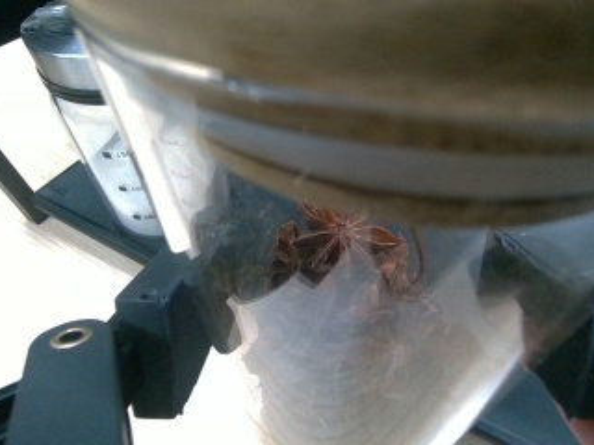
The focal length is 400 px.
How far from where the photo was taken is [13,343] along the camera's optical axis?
0.667ft

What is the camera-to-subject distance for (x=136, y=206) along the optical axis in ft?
0.677

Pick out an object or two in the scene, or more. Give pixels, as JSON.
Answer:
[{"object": "jar", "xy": [349, 279]}]

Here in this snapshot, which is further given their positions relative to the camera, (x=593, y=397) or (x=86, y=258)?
(x=86, y=258)

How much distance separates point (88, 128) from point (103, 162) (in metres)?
0.017

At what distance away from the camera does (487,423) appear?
0.532 feet

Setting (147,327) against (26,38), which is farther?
(26,38)

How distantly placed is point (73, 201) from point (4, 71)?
0.664 feet

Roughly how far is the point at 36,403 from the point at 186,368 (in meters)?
0.027

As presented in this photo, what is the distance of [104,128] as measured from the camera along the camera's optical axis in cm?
17.0

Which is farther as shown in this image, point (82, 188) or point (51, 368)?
point (82, 188)

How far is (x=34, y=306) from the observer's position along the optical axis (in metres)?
0.216

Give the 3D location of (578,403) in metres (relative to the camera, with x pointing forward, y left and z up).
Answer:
(0.069, -0.050, -0.032)

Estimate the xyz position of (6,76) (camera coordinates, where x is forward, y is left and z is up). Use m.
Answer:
(0.353, 0.243, 0.122)

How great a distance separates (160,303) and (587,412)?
0.255 feet

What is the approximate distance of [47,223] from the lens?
252 mm

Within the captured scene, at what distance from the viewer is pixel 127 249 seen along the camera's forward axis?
0.223m

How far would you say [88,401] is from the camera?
0.053 m
